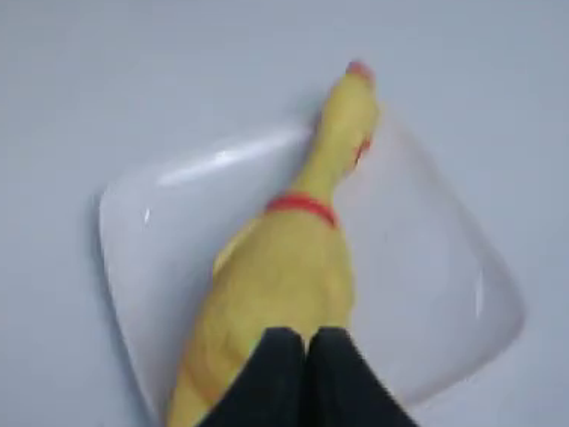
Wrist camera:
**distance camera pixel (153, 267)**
48.5 cm

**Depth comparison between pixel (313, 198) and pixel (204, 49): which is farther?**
pixel (204, 49)

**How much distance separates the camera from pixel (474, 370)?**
43.5 cm

